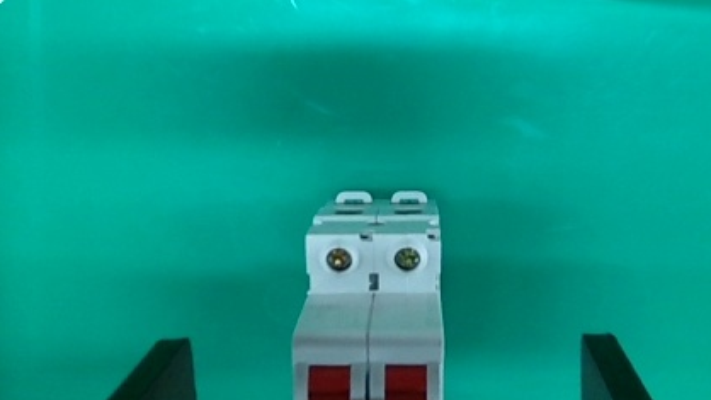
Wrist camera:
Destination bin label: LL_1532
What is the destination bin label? LL_1532
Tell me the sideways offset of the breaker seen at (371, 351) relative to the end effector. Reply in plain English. That's 0.3 cm left.
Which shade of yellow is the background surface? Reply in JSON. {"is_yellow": false, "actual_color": "green"}
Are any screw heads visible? Yes, screw heads are visible in round holes.
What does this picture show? A white two-pole breaker with red switch parts sits on a shiny green surface, with dark gripper fingertips at the lower left and right.
